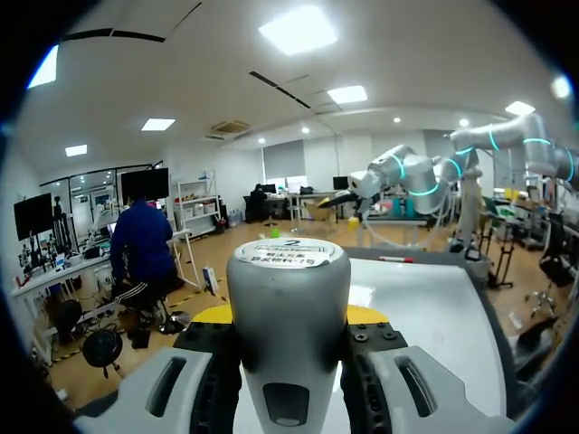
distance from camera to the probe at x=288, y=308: 0.07 m
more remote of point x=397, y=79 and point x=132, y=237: point x=397, y=79
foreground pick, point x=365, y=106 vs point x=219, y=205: point x=365, y=106
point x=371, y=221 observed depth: 1.49 m
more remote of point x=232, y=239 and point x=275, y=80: point x=232, y=239
